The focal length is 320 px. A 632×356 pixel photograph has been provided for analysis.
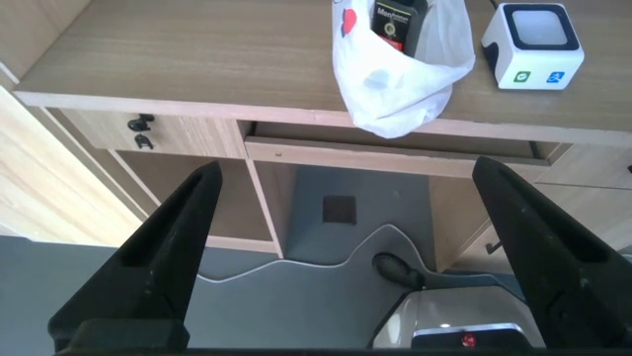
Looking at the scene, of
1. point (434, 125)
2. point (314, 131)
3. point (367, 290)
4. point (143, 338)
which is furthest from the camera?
point (367, 290)

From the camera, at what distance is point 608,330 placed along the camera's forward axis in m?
0.070

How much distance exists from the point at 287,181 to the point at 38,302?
0.824 m

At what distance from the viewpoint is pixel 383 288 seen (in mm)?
948

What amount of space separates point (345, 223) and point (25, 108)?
823mm

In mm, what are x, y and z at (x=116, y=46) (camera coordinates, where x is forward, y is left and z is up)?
(495, 311, 215)

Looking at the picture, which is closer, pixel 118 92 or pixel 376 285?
pixel 118 92

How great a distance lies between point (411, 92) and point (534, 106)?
202 mm

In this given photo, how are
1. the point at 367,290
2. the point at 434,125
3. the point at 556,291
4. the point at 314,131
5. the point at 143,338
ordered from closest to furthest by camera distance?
the point at 143,338, the point at 556,291, the point at 434,125, the point at 314,131, the point at 367,290

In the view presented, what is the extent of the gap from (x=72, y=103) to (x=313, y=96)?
0.340m

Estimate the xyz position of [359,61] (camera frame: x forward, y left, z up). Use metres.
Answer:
(0.334, -0.045, 0.128)

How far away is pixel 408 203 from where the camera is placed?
1096mm

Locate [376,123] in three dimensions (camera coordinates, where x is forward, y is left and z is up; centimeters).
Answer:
(36.8, -6.9, 7.1)

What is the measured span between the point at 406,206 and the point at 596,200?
0.561 m

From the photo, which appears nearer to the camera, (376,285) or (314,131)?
(314,131)

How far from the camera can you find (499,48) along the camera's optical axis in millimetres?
435

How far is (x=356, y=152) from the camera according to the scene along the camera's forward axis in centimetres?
51.2

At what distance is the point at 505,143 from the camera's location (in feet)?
1.673

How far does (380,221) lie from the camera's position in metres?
1.063

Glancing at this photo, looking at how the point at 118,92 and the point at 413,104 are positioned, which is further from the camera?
the point at 118,92

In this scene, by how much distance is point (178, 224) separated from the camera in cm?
9.5

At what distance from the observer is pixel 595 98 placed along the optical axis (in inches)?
17.29

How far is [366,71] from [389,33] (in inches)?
4.91
